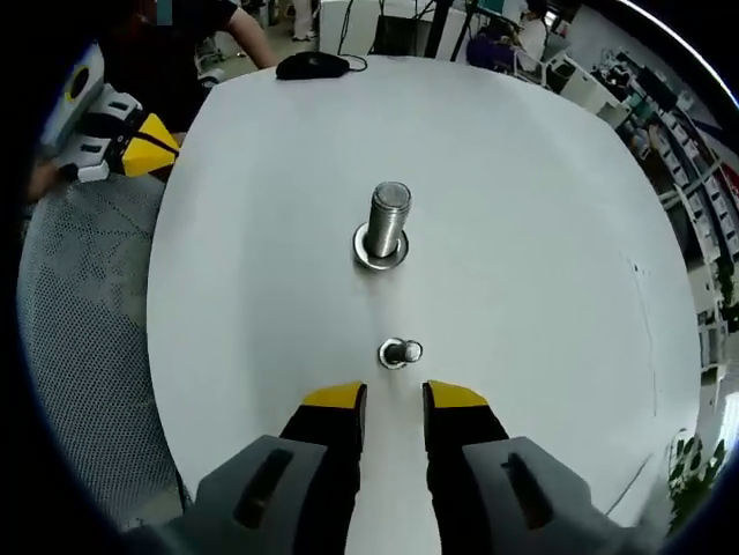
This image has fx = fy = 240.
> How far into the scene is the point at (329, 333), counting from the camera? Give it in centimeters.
14.6
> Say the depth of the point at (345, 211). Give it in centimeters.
17.7
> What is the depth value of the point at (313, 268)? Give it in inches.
6.3
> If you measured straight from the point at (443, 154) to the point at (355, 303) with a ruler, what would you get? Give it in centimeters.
16.8
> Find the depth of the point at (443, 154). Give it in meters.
0.213
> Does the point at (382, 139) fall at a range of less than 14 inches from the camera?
Yes
